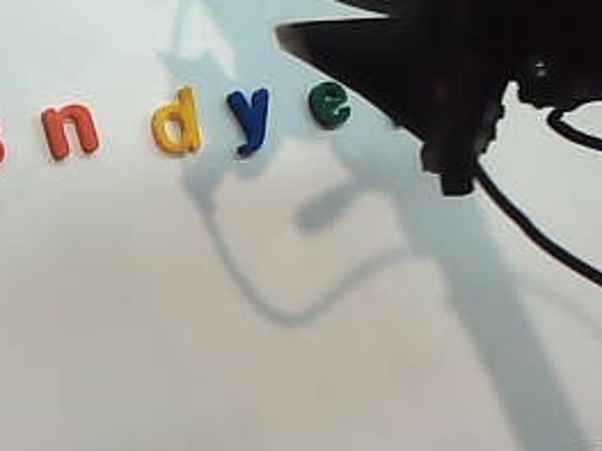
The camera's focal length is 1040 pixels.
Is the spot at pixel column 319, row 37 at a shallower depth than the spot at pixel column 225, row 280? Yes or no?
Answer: yes
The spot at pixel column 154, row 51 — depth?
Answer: around 0.501 m
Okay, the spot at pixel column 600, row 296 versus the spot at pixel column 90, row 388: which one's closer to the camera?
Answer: the spot at pixel column 90, row 388
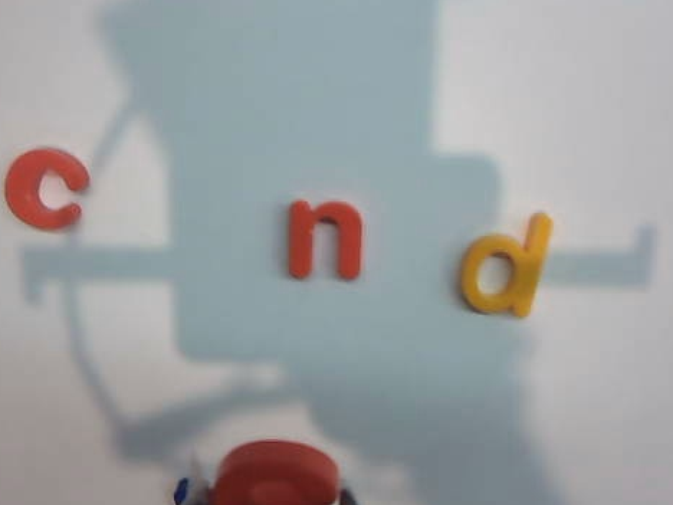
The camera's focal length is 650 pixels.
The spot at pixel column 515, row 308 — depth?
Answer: around 0.199 m
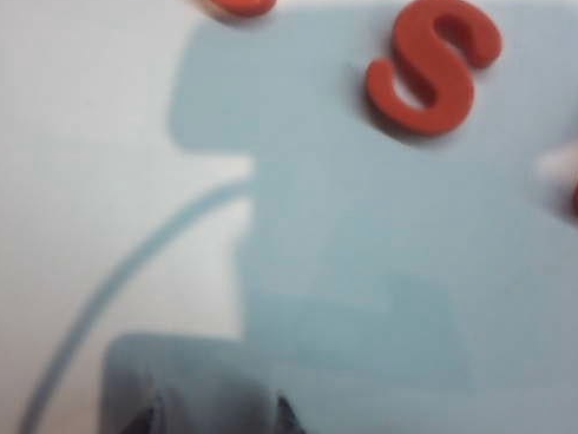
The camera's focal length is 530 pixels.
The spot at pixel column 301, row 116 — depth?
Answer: around 0.102 m
